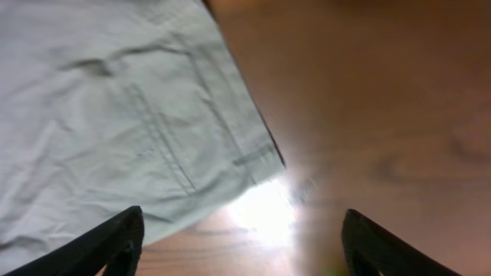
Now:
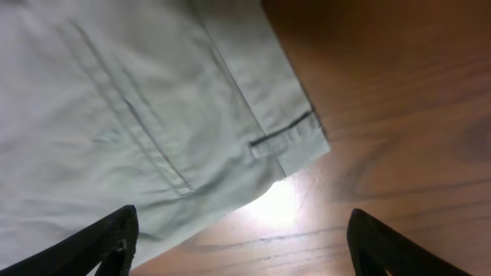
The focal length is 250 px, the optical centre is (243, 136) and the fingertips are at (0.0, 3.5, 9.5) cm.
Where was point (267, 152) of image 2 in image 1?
[244, 168]
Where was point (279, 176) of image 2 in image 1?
[252, 184]
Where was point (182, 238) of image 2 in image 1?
[187, 222]
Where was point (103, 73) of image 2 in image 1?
[147, 114]
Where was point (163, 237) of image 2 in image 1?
[174, 220]
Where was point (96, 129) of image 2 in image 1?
[139, 148]
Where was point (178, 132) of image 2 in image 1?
[190, 152]
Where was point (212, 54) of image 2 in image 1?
[213, 108]
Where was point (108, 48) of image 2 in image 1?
[152, 100]
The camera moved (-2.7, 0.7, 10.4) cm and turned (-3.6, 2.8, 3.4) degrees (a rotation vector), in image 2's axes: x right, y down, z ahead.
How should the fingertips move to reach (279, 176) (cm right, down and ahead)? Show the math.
Match in image 1: (252, 184)
Lens distortion: small
With the camera's turn undone = (252, 184) rotated by (3.6, -2.8, -3.4) degrees = (242, 168)
Shift in x = 242 − 279 = -37 px
Pixels from centre = 242 − 243 = -1 px
Depth = (focal length × move right − pixels from centre × move ahead) ÷ shift = (250 × (-2.7) − (-1) × 10.4) ÷ (-37) = (-675 − (-10.4)) ÷ (-37) = -664.6 ÷ (-37) = 18.0 cm
Right of the camera = (x − centre x) × depth ÷ focal length = (279 − 243) × 18.0 ÷ 250 = 2.6 cm
Down from the camera = (y − centre y) × depth ÷ focal length = (176 − 136) × 18.0 ÷ 250 = 2.9 cm
From the fingertips = (right, down, depth) − fingertips = (2.6, 2.9, 18.0) − (0.0, 3.5, 9.5) = (2.6, -0.6, 8.5) cm
Between the fingers? no
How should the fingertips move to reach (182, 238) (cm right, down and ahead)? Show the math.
Match in image 1: (187, 222)
Lens distortion: small
With the camera's turn undone = (187, 222) rotated by (3.6, -2.8, -3.4) degrees = (180, 209)
Shift in y = 209 − 238 = -29 px
Pixels from centre = 209 − 136 = 73 px
Depth = (focal length × move down − pixels from centre × move ahead) ÷ shift = (250 × 0.7 − 73 × 10.4) ÷ (-29) = (175 − 759.2) ÷ (-29) = -584.2 ÷ (-29) = 20.1 cm
Right of the camera = (x − centre x) × depth ÷ focal length = (182 − 243) × 20.1 ÷ 250 = -4.9 cm
Down from the camera = (y − centre y) × depth ÷ focal length = (238 − 136) × 20.1 ÷ 250 = 8.2 cm
From the fingertips = (right, down, depth) − fingertips = (-4.9, 8.2, 20.1) − (0.0, 3.5, 9.5) = (-4.9, 4.7, 10.6) cm
Between the fingers? no
